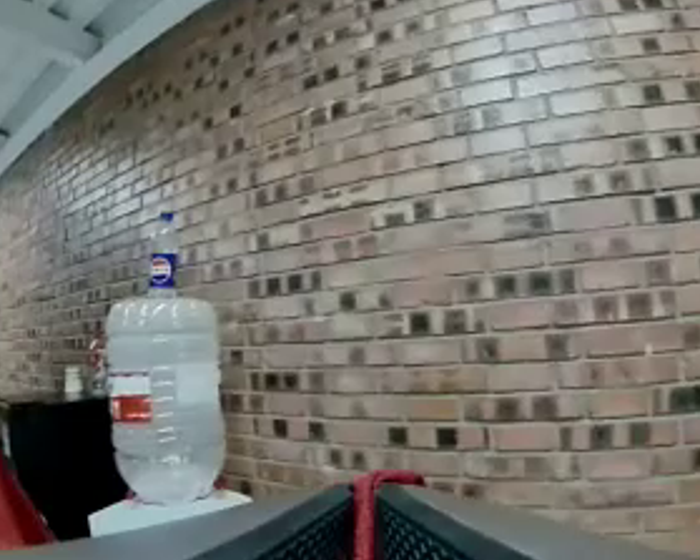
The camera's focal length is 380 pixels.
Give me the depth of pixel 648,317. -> About 58.2 cm.
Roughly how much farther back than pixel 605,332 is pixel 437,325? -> About 14.5 cm.
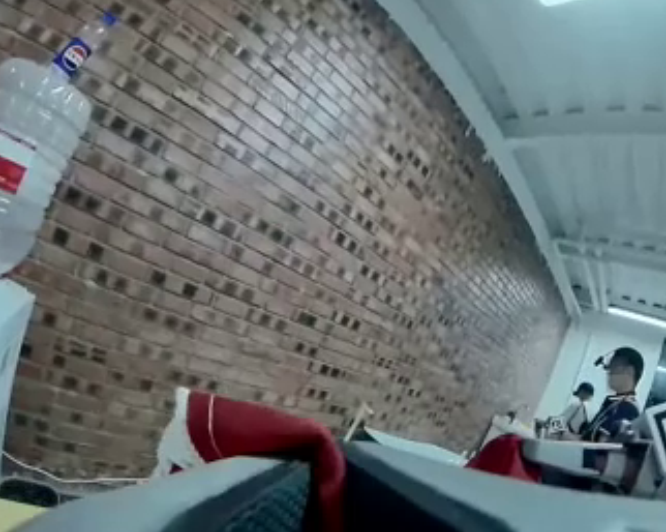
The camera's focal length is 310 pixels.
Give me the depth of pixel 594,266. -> About 280.5 cm.
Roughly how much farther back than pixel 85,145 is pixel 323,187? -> About 48.6 cm.
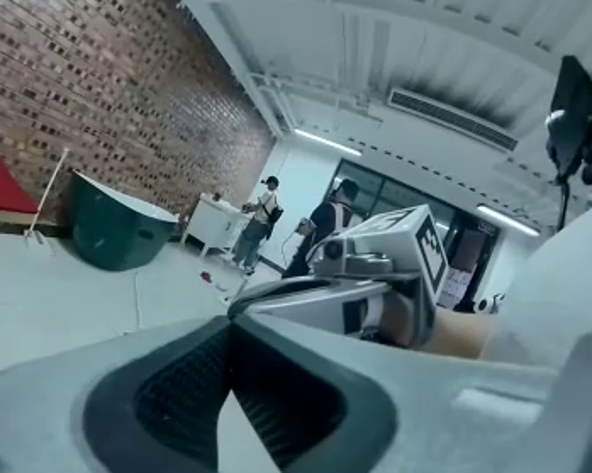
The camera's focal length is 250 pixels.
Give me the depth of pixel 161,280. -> About 216.5 cm.
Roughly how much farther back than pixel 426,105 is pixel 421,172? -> About 249.6 cm.
